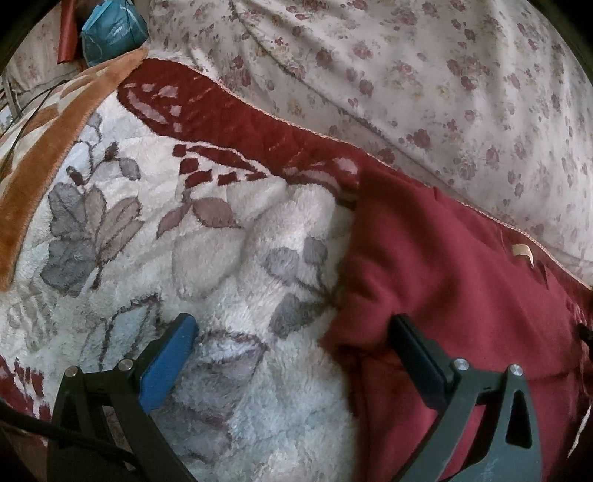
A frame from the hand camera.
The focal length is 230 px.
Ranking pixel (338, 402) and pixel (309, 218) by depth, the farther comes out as pixel (309, 218).
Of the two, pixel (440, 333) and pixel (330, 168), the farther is pixel (330, 168).
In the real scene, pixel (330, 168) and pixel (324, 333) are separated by six inches, point to point.
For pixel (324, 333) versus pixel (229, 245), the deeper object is pixel (229, 245).
